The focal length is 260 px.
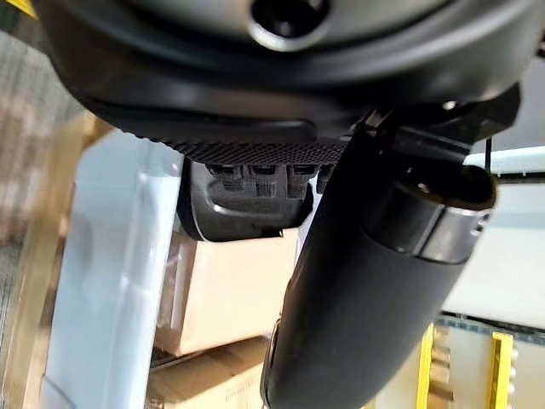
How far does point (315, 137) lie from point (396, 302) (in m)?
0.04

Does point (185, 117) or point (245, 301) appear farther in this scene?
point (245, 301)

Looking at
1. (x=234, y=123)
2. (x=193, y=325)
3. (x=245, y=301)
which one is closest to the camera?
(x=234, y=123)

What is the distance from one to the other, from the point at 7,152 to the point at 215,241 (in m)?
0.46

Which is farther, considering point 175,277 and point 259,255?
point 259,255

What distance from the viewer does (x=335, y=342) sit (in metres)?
0.07

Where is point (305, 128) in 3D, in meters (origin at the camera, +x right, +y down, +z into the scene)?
(0.005, -0.021, 0.063)

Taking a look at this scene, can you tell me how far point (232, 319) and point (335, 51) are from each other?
1.475ft

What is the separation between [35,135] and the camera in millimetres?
512

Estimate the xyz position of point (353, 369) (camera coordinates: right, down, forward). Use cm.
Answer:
(1.9, 4.2, 7.0)

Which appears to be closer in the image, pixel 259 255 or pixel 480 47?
pixel 480 47

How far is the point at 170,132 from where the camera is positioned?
0.218 feet

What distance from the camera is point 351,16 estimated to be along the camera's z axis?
39 millimetres

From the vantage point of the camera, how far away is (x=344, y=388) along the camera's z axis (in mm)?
73

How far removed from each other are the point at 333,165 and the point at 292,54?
0.08 meters

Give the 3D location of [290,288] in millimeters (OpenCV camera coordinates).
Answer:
(2, 22, 76)

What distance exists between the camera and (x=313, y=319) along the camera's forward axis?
68mm

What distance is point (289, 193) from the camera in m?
0.17

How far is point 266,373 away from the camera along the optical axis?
9.0 centimetres

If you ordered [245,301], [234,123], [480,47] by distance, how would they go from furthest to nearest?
[245,301] → [234,123] → [480,47]

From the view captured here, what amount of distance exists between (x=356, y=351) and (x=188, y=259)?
359 mm

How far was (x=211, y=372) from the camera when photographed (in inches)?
15.19

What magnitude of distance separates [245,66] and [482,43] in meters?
0.04
